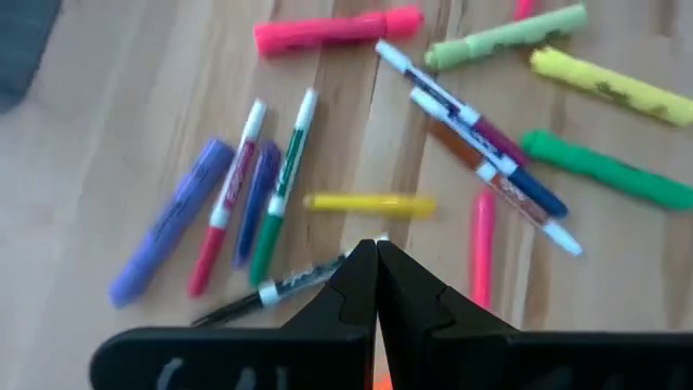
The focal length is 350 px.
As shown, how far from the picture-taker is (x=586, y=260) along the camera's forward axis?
245 mm

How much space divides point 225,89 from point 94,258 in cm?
14.3

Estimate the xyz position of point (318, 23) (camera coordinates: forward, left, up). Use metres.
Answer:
(0.243, 0.021, 0.122)

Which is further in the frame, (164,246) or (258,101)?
(258,101)

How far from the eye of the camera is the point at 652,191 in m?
0.24

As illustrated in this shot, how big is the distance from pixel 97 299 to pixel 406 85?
10.05 inches

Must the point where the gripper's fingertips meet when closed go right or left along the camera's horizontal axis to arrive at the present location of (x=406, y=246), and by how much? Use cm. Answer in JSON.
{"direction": "right", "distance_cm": 2.9}

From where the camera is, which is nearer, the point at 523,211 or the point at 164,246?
the point at 164,246

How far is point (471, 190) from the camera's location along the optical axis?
248 mm

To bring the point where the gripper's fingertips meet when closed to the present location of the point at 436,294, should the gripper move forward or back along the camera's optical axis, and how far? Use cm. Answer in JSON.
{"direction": "back", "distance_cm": 3.9}

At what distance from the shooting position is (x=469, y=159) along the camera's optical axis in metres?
0.24

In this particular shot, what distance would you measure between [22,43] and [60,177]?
0.09m

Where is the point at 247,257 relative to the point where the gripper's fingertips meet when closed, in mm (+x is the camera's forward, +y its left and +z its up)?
(121, 77, -20)

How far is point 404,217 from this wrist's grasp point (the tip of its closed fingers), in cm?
13.6

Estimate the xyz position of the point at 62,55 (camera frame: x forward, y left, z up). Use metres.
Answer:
(0.246, 0.204, 0.101)

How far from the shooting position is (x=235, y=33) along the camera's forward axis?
255 mm

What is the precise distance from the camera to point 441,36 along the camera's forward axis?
10.36 inches

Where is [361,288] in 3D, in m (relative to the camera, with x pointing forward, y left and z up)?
(0.073, -0.002, -0.019)

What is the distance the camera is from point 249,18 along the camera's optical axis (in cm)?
25.7

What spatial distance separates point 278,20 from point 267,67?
38 mm

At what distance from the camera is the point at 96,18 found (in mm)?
251

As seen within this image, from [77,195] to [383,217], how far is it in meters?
0.21

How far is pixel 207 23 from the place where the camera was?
10.05 inches

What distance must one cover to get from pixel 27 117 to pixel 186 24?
0.13 meters
